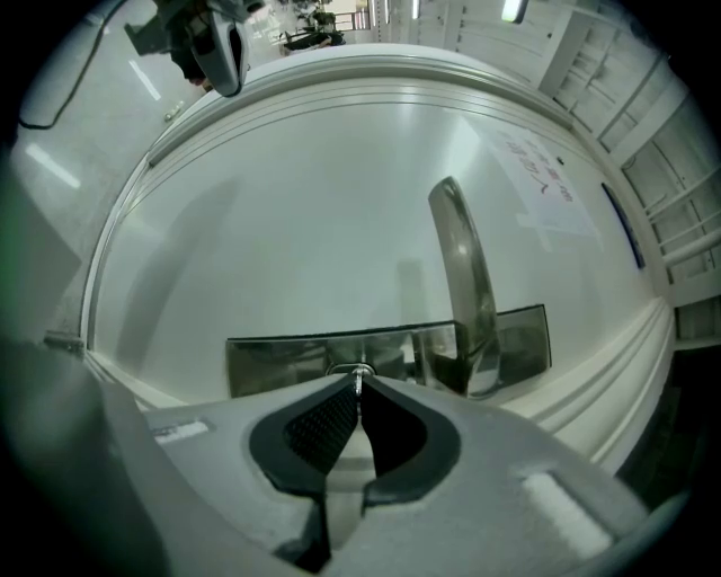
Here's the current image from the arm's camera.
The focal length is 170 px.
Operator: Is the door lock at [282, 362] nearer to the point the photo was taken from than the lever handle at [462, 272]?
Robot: No
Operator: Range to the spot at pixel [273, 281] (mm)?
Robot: 157
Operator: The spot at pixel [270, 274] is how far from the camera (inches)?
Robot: 6.3
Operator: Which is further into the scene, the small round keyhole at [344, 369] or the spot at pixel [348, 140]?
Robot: spot at pixel [348, 140]
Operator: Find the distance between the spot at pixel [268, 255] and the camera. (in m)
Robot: 0.165
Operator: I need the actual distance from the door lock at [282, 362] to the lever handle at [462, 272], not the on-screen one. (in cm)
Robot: 15.0
